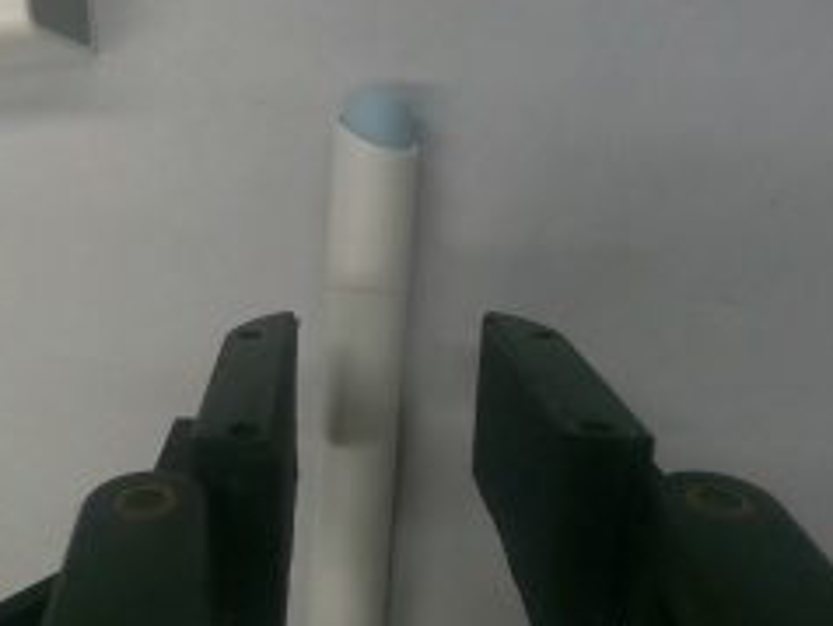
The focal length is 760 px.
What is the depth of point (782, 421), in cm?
10.9
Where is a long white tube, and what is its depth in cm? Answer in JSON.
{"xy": [372, 194], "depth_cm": 10.9}
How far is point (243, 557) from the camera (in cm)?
6.8
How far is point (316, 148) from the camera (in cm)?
12.1
